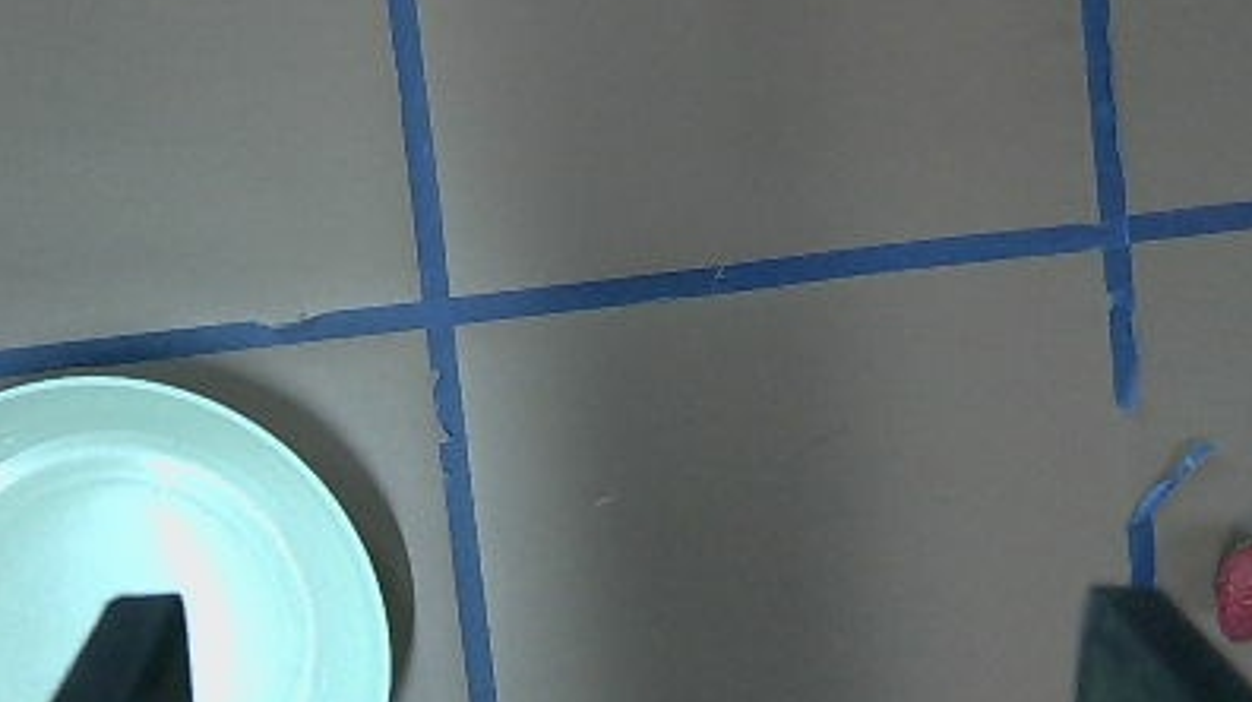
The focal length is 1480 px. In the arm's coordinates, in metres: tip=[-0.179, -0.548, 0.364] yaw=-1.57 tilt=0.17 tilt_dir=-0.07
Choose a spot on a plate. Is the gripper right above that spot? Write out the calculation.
Plate: pixel (61, 498)
Spot straight below the gripper: (570, 345)
Error right in the picture ≈ -0.179 m
Error up in the picture ≈ -0.052 m
Picture right, in the arm's axes = (cos(yaw), sin(yaw)) = (cos(-1.57), sin(-1.57)) = (0.001, -1.000)
Picture up, in the arm's axes = (-sin(yaw), cos(yaw)) = (1.000, 0.001)
Move = error right × picture right + error up × picture up = -0.179 × (0.001, -1.000) + (-0.052) × (1.000, 0.001) = (-0.052, 0.179) m
Target = tip + move = (-0.179, -0.548) + (-0.052, 0.179) = (-0.231, -0.369) m
Length of the move = √((-0.052)² + 0.179²) = 0.186 m
Lined up (within 0.02 m)? 0.186 ≥ 0.02, so no
